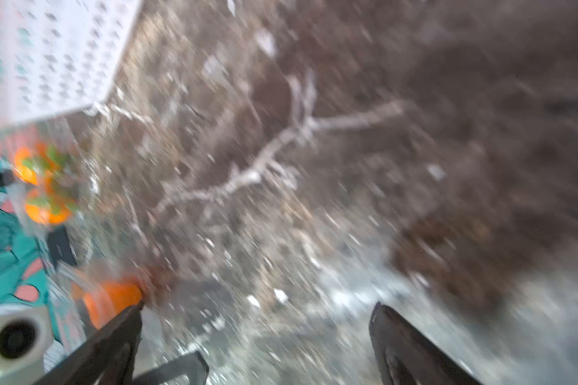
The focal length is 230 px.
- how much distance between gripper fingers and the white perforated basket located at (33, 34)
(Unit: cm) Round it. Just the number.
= 21
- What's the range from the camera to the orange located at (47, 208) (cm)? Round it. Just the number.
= 34
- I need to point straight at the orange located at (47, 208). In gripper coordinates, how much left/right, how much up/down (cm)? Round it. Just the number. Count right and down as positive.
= (-31, 9)
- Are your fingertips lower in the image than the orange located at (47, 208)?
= yes
